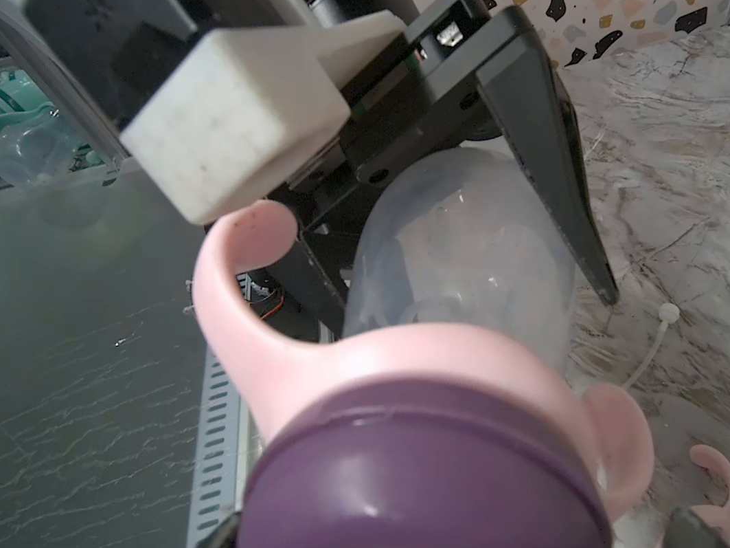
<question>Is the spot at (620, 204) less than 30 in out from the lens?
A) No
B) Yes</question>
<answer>B</answer>
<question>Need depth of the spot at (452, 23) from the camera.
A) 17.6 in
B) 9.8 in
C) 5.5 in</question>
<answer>C</answer>
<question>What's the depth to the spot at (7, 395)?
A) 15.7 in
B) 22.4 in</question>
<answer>B</answer>
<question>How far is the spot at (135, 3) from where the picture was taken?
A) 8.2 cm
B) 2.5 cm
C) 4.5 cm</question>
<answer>A</answer>
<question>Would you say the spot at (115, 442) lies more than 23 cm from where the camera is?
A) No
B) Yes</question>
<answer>B</answer>
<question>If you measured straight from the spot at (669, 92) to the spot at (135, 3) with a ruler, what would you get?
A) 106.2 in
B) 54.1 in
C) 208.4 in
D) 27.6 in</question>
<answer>D</answer>
